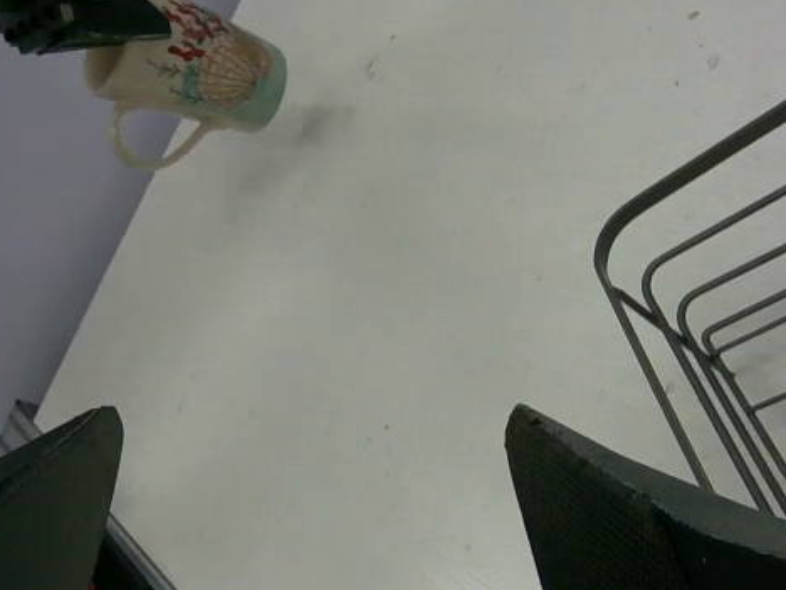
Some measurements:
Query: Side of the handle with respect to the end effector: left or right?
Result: Left.
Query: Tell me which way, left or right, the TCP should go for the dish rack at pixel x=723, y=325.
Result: Right.
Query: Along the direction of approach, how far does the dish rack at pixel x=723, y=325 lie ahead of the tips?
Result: 12.0 centimetres.
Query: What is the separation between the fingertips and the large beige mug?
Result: 42.2 centimetres.
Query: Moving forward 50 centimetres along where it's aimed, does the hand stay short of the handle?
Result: No.
